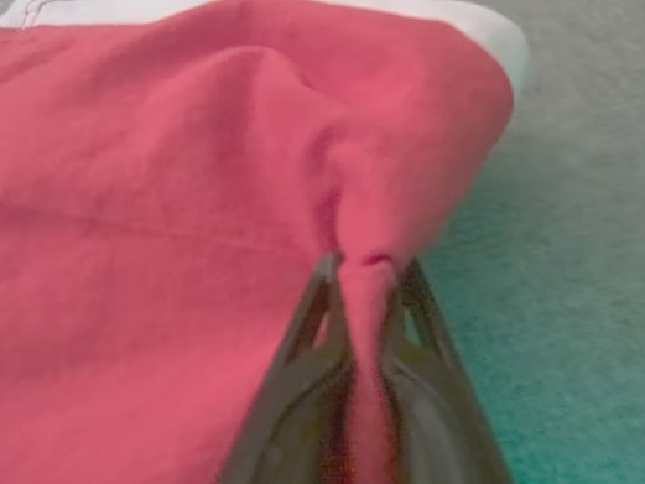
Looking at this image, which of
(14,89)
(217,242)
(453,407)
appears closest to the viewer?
(453,407)

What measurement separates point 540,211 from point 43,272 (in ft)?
0.350

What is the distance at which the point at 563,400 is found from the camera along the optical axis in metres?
0.118

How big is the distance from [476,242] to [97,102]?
8.8 cm

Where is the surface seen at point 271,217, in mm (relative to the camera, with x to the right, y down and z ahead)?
(-9, -5, 113)

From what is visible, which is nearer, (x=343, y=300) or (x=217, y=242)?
(x=343, y=300)

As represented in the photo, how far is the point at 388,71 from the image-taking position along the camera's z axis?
112 mm

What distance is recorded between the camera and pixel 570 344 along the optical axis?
0.124m

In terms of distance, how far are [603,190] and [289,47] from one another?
80mm

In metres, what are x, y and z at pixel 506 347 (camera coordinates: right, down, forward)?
(0.039, 0.022, 0.127)

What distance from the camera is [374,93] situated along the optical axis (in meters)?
0.113

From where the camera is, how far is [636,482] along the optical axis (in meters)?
0.107

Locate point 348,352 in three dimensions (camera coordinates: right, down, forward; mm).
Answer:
(4, 15, 82)

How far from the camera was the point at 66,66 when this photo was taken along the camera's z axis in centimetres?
13.2

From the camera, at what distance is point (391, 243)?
9.4cm

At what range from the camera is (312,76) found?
4.63 inches

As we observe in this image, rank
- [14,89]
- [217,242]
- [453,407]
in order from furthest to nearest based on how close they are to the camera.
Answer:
[14,89], [217,242], [453,407]

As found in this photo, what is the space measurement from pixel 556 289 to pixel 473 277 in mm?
18

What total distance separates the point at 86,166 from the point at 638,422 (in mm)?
115

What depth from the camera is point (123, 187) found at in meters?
0.115

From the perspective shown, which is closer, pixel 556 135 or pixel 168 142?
pixel 168 142

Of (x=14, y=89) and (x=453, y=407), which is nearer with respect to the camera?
(x=453, y=407)

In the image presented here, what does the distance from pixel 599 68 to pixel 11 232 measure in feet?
0.485
